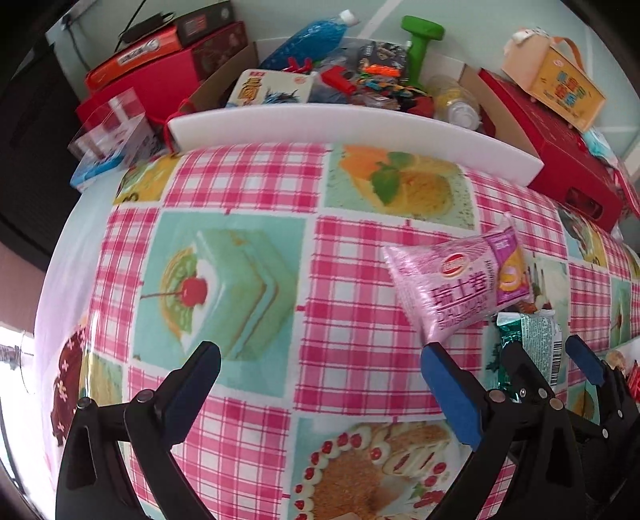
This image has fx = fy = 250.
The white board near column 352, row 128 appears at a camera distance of 0.186m.
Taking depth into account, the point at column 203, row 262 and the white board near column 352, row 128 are 0.164m apart.
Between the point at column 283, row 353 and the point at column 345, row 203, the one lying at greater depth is the point at column 345, row 203.
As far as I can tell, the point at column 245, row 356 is 0.136m from the camera.
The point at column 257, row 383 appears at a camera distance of 0.131m.
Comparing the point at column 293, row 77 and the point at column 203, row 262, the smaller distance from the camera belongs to the point at column 203, row 262.
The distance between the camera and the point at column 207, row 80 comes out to 0.223m.
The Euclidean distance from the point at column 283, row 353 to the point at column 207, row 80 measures 0.339m.
